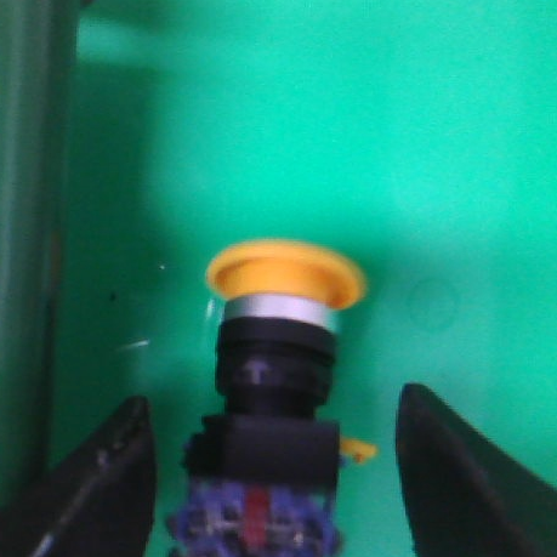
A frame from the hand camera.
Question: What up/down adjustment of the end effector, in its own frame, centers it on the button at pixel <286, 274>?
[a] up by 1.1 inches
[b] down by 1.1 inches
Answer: [a] up by 1.1 inches

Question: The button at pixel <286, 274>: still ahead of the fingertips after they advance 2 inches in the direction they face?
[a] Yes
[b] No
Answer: [b] No

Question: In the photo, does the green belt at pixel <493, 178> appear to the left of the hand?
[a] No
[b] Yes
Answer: [a] No

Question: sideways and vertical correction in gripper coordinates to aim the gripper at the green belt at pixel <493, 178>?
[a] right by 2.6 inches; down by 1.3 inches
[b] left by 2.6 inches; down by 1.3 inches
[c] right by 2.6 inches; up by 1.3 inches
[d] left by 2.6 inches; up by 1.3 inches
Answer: [c] right by 2.6 inches; up by 1.3 inches

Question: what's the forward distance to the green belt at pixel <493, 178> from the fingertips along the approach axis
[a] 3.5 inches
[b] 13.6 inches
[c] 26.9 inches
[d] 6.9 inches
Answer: [a] 3.5 inches

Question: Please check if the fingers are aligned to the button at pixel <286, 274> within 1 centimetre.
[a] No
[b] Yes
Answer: [a] No

